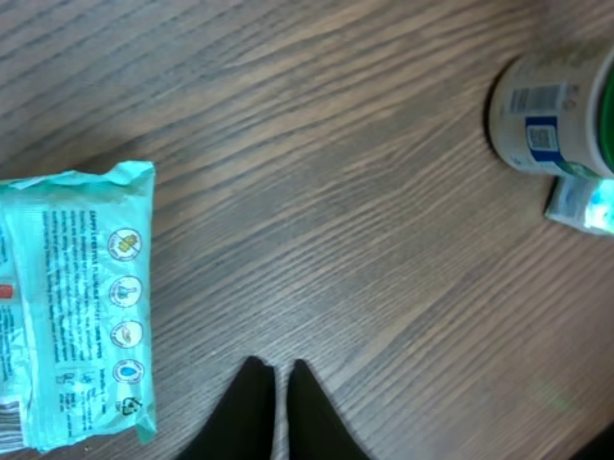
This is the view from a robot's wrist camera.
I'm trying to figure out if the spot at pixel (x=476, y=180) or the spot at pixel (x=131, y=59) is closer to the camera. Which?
the spot at pixel (x=131, y=59)

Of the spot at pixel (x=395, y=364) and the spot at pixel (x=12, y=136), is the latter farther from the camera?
no

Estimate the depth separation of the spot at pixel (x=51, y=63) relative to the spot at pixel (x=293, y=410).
3.3 in

